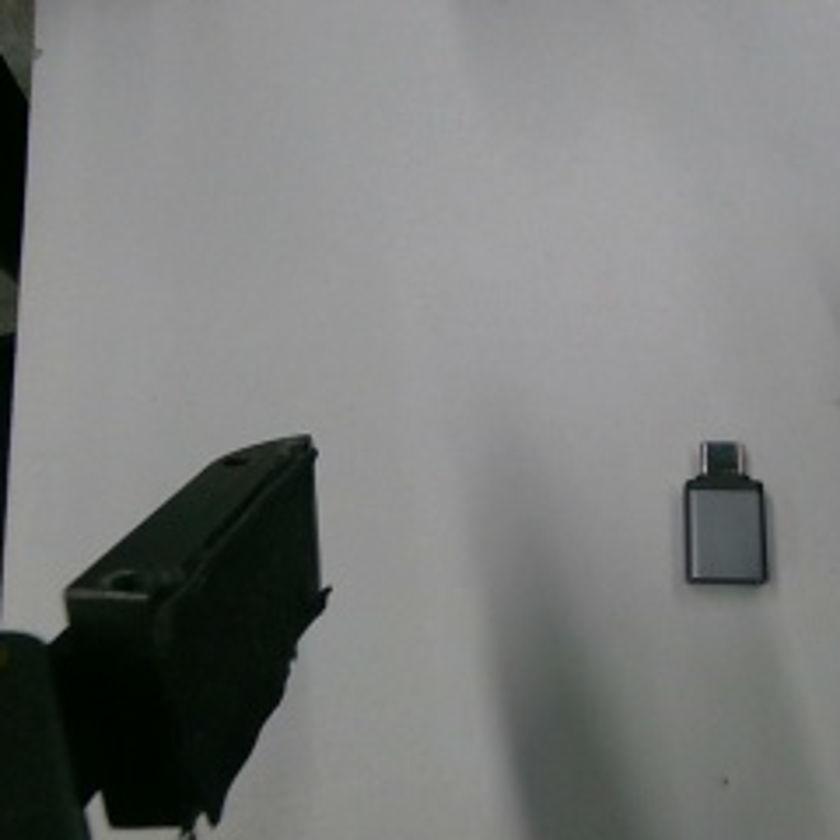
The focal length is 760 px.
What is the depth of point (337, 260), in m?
0.17
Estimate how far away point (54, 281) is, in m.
0.18
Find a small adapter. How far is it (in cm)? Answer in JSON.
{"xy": [722, 491], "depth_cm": 13.9}
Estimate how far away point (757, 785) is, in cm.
12.8
